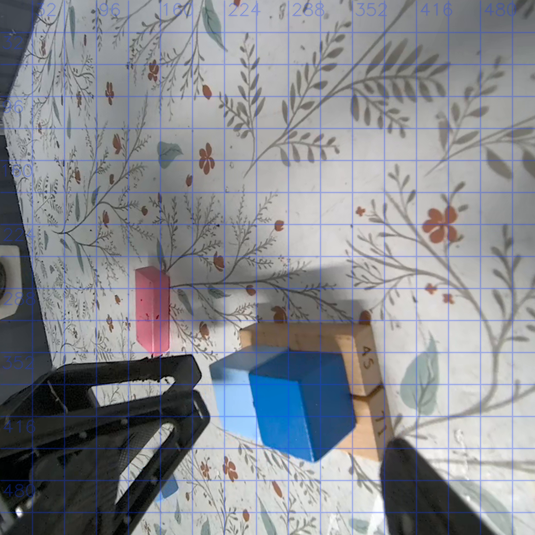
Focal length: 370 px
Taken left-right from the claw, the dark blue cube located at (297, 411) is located 2.0 centimetres right.
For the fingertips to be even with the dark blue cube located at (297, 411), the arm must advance 3.9 centimetres.
